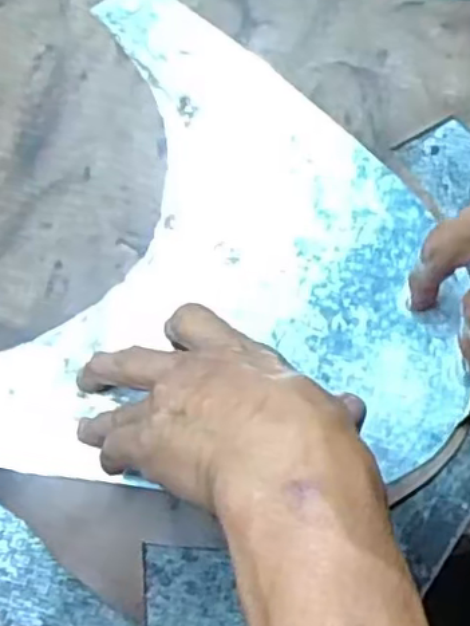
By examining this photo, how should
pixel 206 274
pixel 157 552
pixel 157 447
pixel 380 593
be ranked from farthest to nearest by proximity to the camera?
pixel 206 274 > pixel 157 552 > pixel 157 447 > pixel 380 593

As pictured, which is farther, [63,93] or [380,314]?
[63,93]

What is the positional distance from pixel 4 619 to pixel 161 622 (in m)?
0.078

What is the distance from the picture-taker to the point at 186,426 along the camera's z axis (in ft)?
0.996

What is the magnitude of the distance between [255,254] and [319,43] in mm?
137

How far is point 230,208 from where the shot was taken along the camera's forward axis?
17.20 inches

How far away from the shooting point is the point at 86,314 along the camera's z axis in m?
0.420

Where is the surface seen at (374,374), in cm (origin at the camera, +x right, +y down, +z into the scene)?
(7.1, 3.2, 40.6)

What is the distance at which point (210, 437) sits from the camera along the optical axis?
28.9 cm

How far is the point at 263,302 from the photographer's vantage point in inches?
16.51

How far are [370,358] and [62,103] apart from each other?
0.233m

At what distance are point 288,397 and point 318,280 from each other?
146 mm

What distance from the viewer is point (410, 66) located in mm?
453

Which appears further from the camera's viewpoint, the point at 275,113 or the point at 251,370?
the point at 275,113

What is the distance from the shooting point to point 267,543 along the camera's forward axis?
24.7 centimetres

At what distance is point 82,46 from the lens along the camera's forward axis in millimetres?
469

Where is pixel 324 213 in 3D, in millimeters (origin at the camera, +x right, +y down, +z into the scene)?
(49, -54, 431)

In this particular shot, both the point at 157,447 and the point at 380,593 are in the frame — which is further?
the point at 157,447

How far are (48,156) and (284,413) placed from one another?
248mm

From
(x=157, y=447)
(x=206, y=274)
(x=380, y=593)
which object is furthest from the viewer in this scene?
(x=206, y=274)

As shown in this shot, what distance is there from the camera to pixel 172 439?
30.5 centimetres

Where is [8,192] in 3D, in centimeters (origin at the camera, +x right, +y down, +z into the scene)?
(-12.9, -6.9, 44.1)
